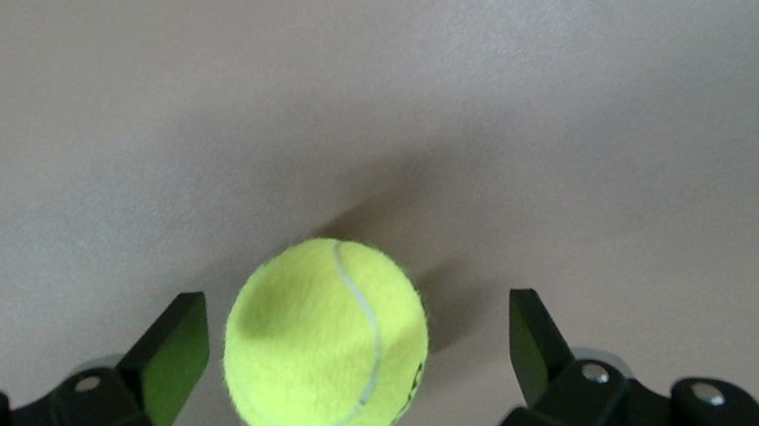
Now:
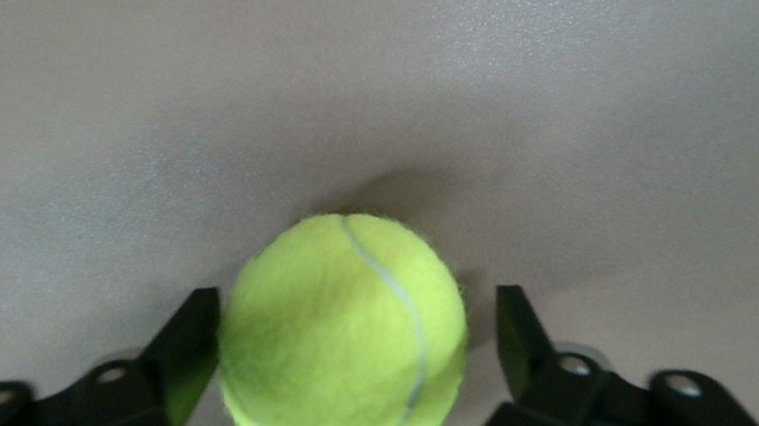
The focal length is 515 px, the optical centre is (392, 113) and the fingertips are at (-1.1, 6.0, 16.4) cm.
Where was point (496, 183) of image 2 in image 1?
[477, 180]
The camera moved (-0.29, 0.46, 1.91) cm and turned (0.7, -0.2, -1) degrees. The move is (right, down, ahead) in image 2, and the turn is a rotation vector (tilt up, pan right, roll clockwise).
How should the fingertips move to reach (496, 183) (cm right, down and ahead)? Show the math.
Match in image 1: (477, 180)
Lens distortion: small
With the camera's turn undone = (477, 180) rotated by (-0.7, 0.2, 1) degrees = (478, 188)
Disparity in x = 478 - 496 = -18 px
Pixels from centre = 478 - 392 = 86 px
Depth = (focal length * move right - pixels from centre * move ahead) / disparity = (515 * (-0.29) - 86 * 1.91) / (-18) = (-149.35 - 164.26) / (-18) = -313.61 / (-18) = 17.4 cm
Right of the camera = (x - centre x) * depth / focal length = (496 - 392) * 17.4 / 515 = 3.5 cm
Down from the camera = (y - centre y) * depth / focal length = (183 - 113) * 17.4 / 515 = 2.4 cm
From the fingertips = (right, down, depth) - fingertips = (3.5, 2.4, 17.4) - (-1.1, 6.0, 16.4) = (4.6, -3.6, 1.0) cm
Would closing now pinch that exact spot? no
